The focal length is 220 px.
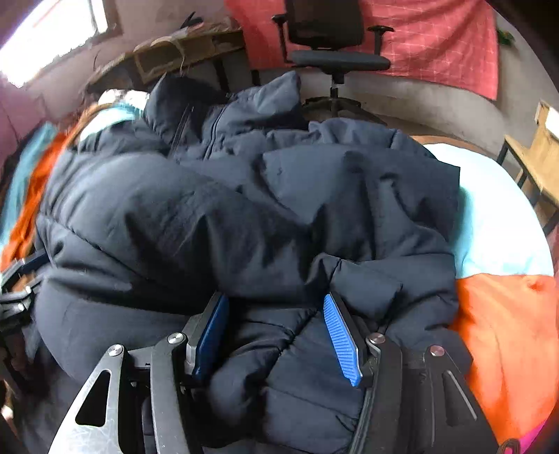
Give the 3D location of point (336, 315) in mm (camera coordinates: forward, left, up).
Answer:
(92, -28, -34)

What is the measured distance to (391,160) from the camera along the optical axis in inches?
5.45

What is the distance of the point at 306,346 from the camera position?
9.5cm

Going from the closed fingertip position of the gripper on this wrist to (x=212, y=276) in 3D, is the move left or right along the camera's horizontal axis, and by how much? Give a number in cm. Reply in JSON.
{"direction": "left", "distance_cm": 3.5}

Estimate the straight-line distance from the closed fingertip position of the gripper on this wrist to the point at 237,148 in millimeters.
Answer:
159

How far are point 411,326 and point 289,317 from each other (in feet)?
0.227

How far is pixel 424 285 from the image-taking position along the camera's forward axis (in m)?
0.099

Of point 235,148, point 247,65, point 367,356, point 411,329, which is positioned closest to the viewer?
point 367,356

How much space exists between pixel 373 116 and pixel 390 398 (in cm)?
134.8

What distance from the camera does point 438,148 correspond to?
0.607ft

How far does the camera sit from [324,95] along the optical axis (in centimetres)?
127.3

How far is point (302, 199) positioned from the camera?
4.98 inches

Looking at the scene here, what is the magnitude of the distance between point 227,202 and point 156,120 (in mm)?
233

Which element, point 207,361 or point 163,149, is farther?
point 163,149

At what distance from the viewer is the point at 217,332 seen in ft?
0.291

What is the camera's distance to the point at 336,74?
0.815 meters

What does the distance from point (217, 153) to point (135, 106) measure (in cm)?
43.8

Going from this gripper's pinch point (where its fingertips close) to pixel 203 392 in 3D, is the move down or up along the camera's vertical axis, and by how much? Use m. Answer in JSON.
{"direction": "down", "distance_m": 0.021}

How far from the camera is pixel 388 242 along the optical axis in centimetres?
12.1

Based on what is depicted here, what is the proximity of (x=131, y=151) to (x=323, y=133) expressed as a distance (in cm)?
23.8

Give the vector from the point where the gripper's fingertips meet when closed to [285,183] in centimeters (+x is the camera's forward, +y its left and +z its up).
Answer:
(0.5, -0.5, 7.4)

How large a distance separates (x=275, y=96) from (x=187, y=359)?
0.267 meters

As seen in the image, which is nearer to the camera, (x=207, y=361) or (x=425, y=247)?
(x=207, y=361)

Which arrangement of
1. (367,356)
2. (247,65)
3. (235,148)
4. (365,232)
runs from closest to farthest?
1. (367,356)
2. (365,232)
3. (235,148)
4. (247,65)

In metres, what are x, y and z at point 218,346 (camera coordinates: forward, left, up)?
(0.088, 0.027, -0.048)

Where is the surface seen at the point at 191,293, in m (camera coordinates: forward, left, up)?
(0.104, 0.045, -0.027)

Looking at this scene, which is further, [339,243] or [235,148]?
[235,148]
